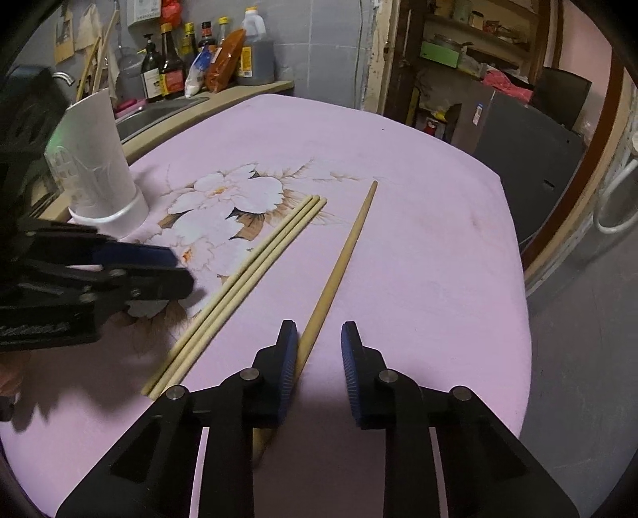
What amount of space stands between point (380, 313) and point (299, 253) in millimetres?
66

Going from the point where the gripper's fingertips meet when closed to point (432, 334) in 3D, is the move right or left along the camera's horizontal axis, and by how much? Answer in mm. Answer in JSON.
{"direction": "right", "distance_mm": 67}

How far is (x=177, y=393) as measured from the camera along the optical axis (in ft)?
0.209

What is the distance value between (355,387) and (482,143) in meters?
1.013

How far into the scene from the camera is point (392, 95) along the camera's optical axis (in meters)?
0.601

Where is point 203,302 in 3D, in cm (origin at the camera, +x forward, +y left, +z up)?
(13.8, 6.9, -2.3)

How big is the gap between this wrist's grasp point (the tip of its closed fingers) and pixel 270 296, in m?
0.037

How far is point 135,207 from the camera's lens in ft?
0.565

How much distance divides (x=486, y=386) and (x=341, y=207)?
0.170 m

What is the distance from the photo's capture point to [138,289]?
9.6 cm

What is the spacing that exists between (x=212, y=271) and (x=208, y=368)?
0.212 ft

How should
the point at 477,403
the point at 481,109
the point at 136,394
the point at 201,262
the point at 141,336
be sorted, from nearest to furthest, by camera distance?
the point at 477,403 → the point at 136,394 → the point at 141,336 → the point at 201,262 → the point at 481,109

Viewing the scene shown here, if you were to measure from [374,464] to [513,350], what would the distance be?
11.7 centimetres

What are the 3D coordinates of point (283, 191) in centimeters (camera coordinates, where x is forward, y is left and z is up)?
(20.5, 2.9, 6.5)

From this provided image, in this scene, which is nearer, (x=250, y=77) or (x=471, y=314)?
(x=471, y=314)

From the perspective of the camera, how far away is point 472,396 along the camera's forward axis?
6.1 centimetres

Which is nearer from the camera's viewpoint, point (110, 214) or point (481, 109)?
point (110, 214)

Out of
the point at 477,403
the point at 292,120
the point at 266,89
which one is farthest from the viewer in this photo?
the point at 266,89

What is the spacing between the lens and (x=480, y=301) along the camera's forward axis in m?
0.142

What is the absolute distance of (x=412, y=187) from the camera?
0.720 feet

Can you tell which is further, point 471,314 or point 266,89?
point 266,89

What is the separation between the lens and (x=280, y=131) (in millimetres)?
283

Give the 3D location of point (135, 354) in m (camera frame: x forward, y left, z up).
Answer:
(0.112, 0.110, -0.054)

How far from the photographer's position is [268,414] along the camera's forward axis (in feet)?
0.212

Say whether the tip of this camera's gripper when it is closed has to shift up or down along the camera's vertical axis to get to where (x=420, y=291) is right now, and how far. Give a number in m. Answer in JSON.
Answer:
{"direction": "up", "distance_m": 0.020}

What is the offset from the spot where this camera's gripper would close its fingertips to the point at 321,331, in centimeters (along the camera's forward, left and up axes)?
(0.2, -0.1, 0.1)

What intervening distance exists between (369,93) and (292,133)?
404 mm
